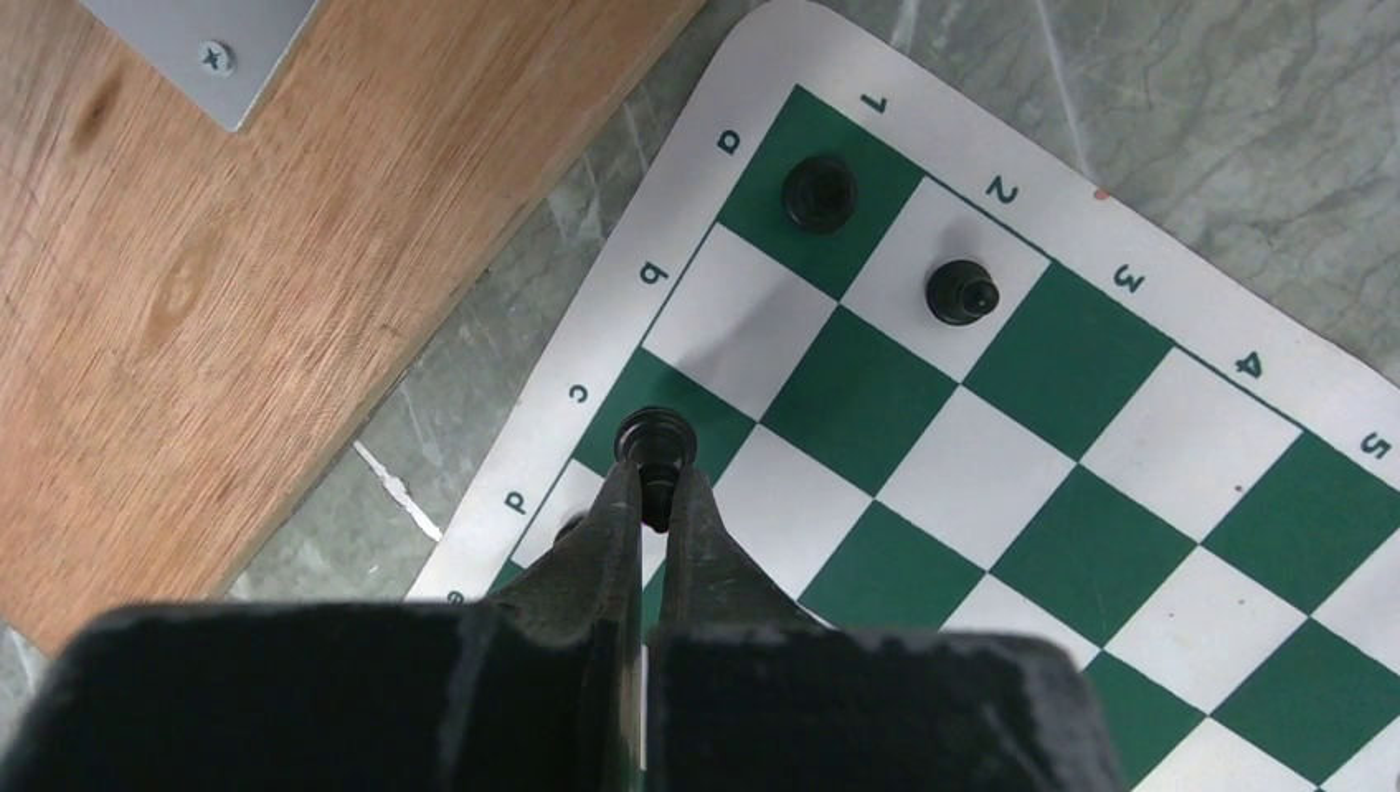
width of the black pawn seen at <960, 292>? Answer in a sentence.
It measures about 0.6 in.

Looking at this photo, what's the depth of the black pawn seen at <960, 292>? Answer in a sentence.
That's 6.5 in.

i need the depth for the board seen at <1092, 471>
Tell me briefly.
Estimated at 7.1 in.

